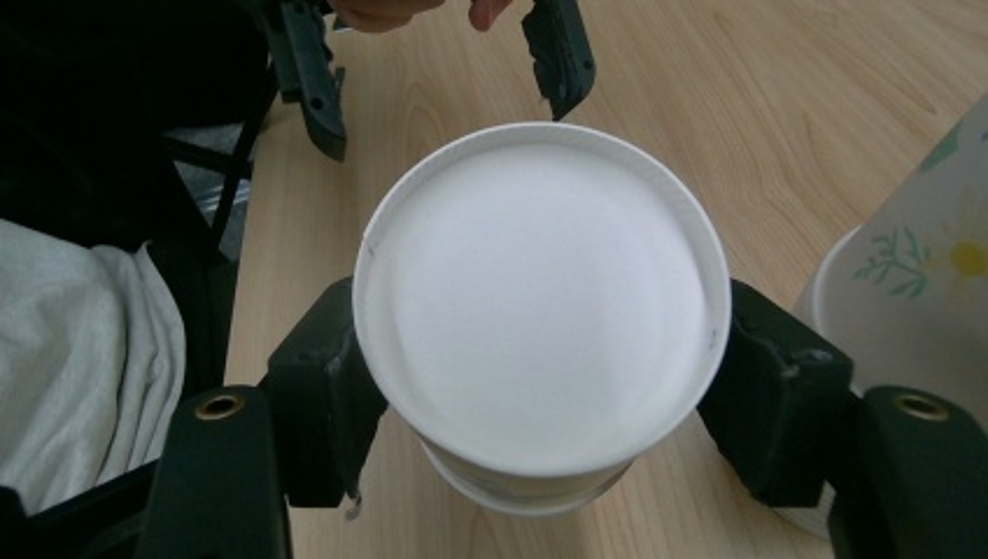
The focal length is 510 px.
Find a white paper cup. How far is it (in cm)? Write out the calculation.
Position in the image: (544, 282)
Opposite edges: (415, 166), (660, 438)
Apparent size = sqrt((660 - 415)^2 + (438 - 166)^2) = 366 px
Real size: about 5.5 cm
Depth = focal length * real size / apparent size = 510 * 5.5 / 366 = 7.7 cm
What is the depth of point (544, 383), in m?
0.073
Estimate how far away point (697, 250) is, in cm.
7.9
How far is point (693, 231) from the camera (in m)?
0.080
